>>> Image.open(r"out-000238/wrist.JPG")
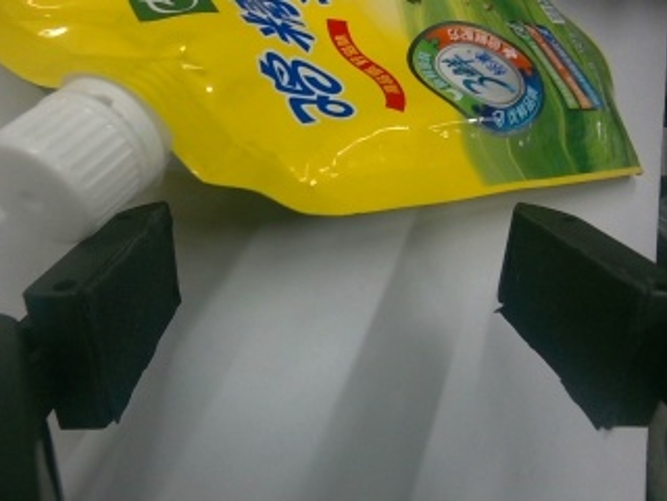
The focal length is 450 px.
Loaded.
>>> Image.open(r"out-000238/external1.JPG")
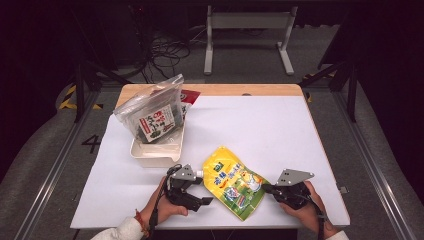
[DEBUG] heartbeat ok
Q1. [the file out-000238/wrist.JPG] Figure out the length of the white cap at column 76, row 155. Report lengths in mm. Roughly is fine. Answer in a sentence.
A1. I'd guess 33 millimetres.

